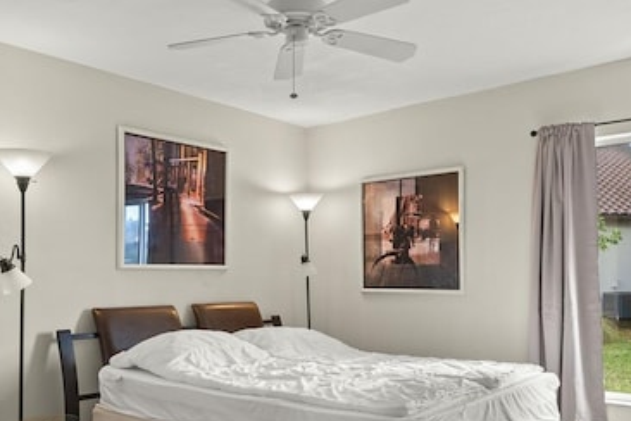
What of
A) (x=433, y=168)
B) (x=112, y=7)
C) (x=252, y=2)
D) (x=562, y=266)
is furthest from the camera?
(x=433, y=168)

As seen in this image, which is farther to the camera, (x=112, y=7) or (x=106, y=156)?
(x=106, y=156)

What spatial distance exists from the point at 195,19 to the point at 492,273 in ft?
8.82

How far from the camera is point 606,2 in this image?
3190mm

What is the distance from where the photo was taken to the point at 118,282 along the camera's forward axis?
4158mm

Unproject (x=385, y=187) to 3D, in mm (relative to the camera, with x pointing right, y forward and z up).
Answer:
(591, 5122, 187)

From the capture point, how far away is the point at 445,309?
4.67 metres

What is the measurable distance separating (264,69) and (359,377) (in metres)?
2.21

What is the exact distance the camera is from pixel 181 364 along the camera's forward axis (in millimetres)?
3340

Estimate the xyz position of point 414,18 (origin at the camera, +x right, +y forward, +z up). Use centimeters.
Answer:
(54, 339, 104)

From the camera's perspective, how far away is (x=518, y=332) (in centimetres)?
426

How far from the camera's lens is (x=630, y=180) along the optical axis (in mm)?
4086

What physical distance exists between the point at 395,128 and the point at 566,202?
5.35 feet

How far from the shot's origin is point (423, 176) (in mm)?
4870

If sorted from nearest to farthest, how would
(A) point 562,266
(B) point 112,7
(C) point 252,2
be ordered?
(C) point 252,2 < (B) point 112,7 < (A) point 562,266

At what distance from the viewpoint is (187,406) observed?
119 inches

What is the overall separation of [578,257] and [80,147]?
338 centimetres

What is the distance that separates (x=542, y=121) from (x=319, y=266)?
7.52 feet

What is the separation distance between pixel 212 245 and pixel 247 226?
0.44m

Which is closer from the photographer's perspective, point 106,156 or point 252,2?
point 252,2

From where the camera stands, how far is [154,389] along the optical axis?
3.21 m

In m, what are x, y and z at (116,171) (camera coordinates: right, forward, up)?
(-1.39, 4.23, 0.26)
